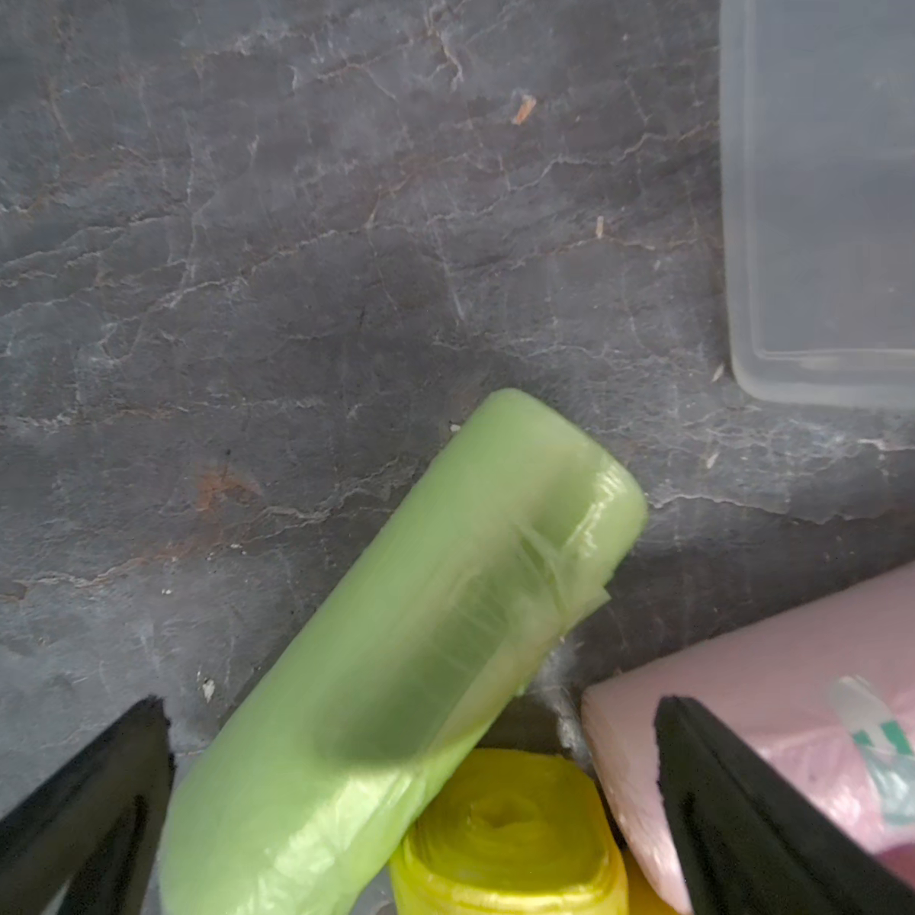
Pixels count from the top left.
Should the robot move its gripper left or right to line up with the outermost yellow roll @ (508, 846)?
right

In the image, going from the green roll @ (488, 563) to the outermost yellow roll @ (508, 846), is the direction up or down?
down

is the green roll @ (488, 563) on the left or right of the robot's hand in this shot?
right

